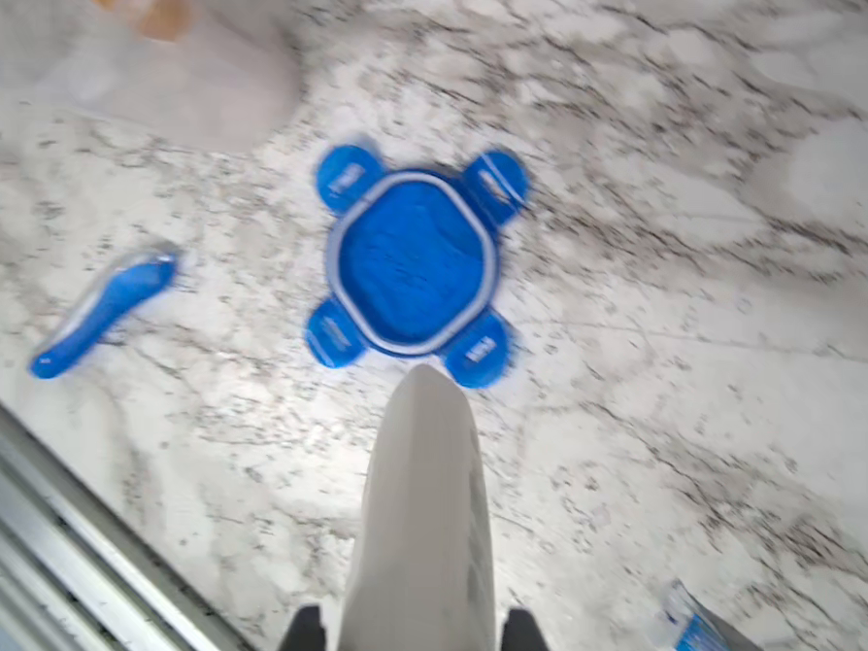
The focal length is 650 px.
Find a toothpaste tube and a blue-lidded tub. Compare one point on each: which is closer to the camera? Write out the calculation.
Toothpaste tube: pixel (687, 636), depth ≈ 27.7 cm
Blue-lidded tub: pixel (416, 228), depth ≈ 32.1 cm
Depths: 27.7 < 32.1
Closer: toothpaste tube
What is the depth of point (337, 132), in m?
0.34
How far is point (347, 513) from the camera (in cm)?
33.2
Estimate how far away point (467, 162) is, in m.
0.32
